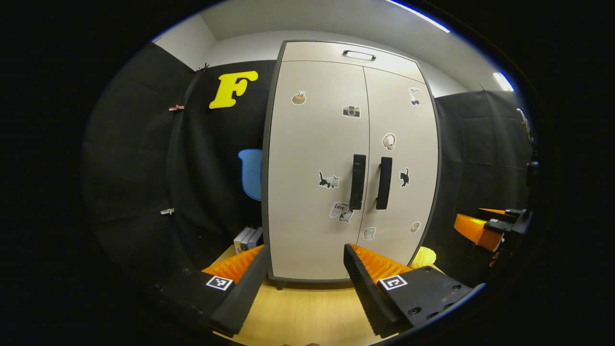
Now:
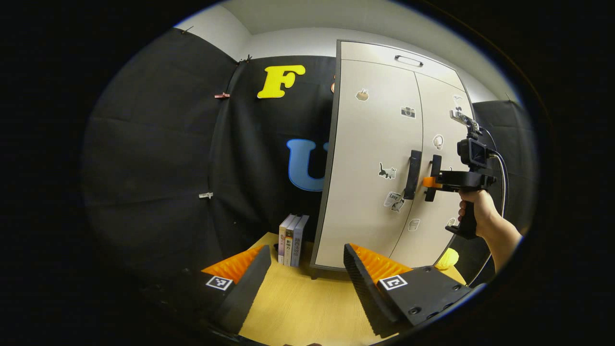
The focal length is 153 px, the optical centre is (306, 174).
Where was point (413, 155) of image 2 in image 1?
[356, 161]
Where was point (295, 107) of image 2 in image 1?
[246, 116]
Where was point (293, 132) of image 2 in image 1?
[244, 142]
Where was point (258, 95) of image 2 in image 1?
[210, 105]
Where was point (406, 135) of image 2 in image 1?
[350, 137]
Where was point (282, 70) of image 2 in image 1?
[235, 77]
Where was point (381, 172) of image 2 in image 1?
[322, 181]
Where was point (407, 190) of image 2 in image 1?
[352, 199]
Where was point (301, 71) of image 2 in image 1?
[254, 77]
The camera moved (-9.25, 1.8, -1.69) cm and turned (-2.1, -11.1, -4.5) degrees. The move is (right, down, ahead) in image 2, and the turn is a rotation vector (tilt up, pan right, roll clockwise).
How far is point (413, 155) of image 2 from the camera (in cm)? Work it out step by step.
In image 1: (356, 161)
Lens distortion: too large to triangulate
Estimated depth ≈ 31.7 cm
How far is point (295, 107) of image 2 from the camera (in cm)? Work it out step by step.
In image 1: (246, 116)
Lens distortion: too large to triangulate
Estimated depth ≈ 78.1 cm
